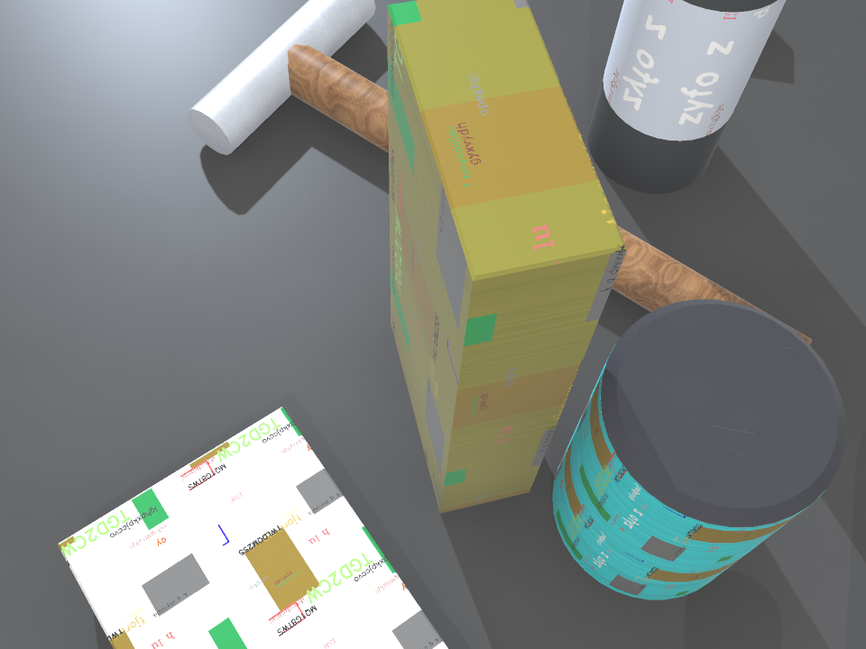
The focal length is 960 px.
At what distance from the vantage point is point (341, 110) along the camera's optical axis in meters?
0.448

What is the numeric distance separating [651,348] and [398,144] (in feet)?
0.324

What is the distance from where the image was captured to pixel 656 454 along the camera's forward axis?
0.910ft

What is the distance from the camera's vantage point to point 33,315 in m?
0.414

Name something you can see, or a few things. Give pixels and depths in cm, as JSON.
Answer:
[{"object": "box", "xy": [488, 241], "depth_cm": 22.0}]

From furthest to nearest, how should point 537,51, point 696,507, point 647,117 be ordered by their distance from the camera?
point 647,117 > point 696,507 > point 537,51

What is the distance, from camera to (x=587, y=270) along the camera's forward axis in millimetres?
226

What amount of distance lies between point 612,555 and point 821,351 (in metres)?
0.153

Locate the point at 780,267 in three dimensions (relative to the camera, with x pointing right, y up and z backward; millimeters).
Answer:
(159, 26, -438)

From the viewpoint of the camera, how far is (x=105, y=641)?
0.354m

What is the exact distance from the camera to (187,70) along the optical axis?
480 millimetres

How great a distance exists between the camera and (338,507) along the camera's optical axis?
0.340 metres

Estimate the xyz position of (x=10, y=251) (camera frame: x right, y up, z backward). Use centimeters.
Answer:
(-18.9, 3.2, -42.8)

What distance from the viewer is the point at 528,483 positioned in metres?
0.373

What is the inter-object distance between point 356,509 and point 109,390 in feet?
0.379

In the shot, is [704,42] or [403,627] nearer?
[403,627]

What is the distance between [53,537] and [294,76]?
0.231 metres

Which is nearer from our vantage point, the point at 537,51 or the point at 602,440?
the point at 537,51
